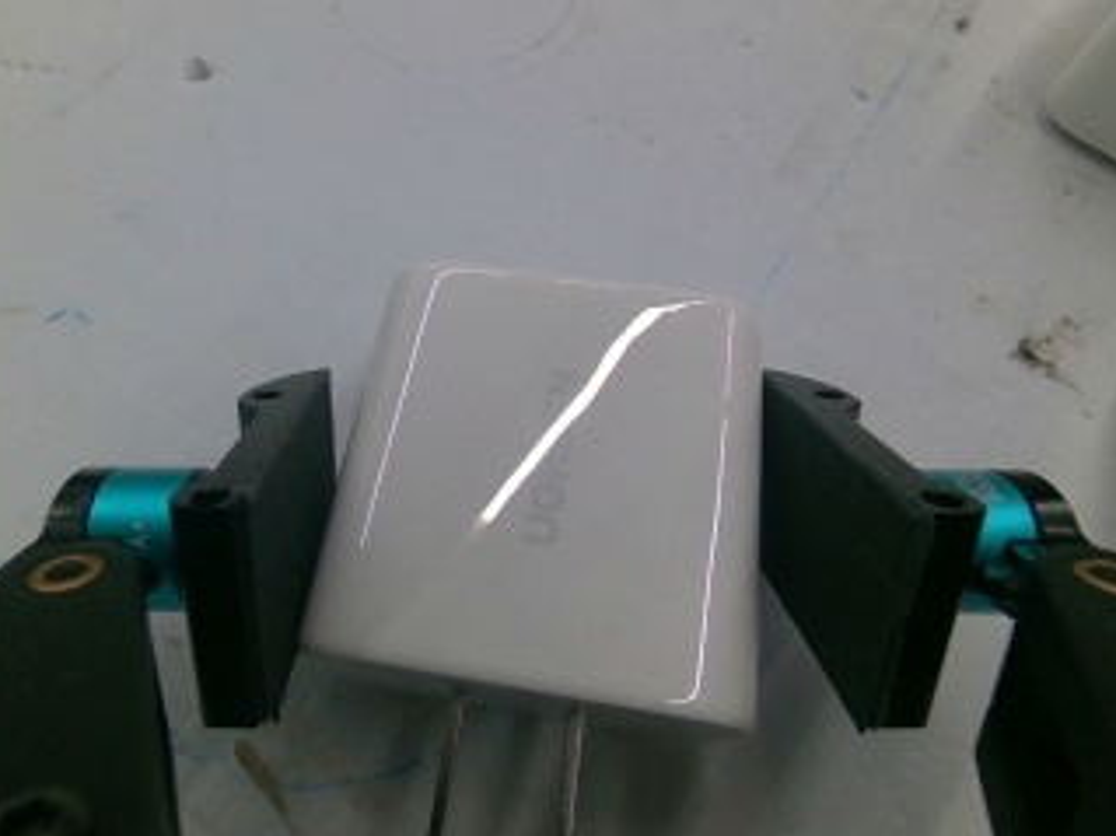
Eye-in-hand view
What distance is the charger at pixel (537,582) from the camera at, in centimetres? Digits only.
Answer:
7.4
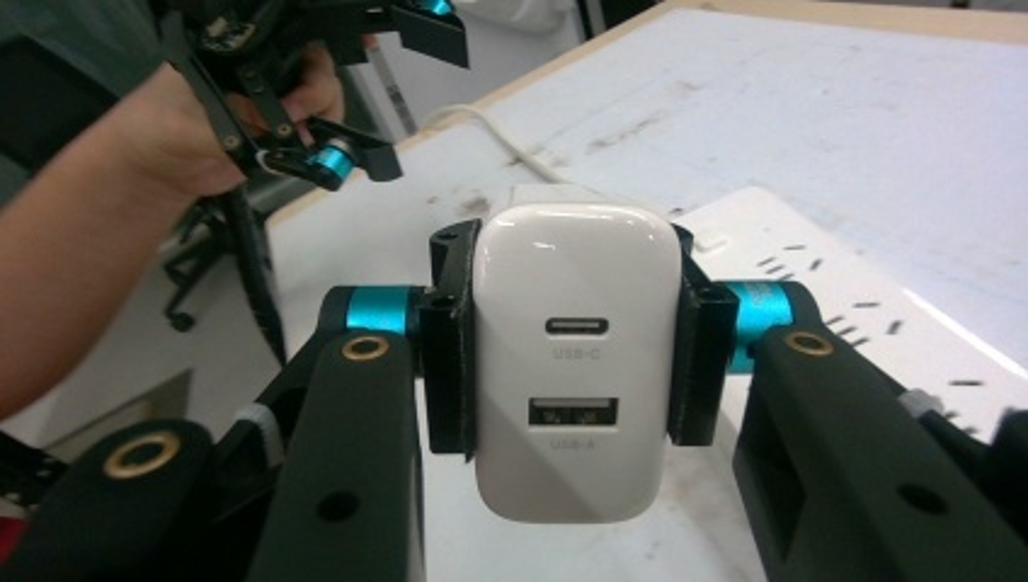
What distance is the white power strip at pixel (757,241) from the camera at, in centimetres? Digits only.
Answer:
23.7
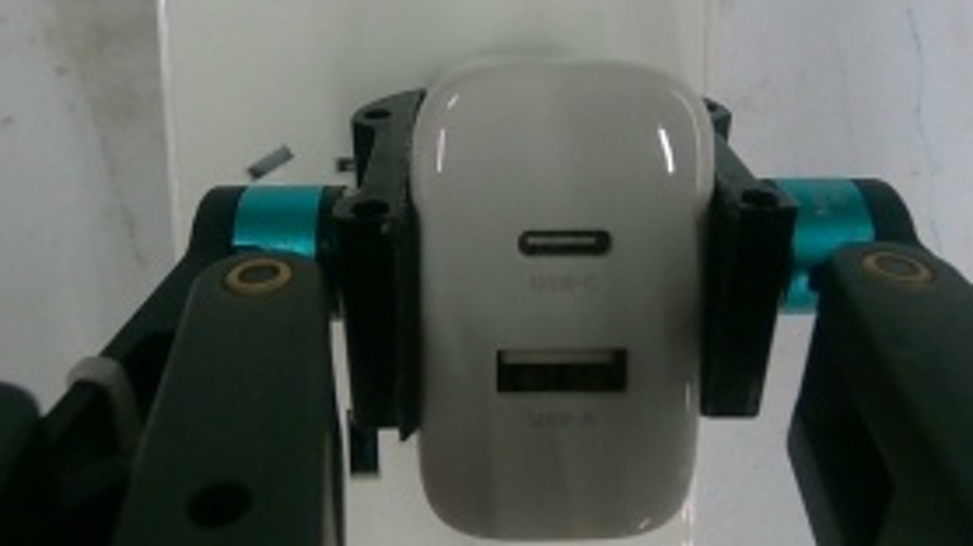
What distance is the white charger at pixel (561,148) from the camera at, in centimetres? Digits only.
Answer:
8.8
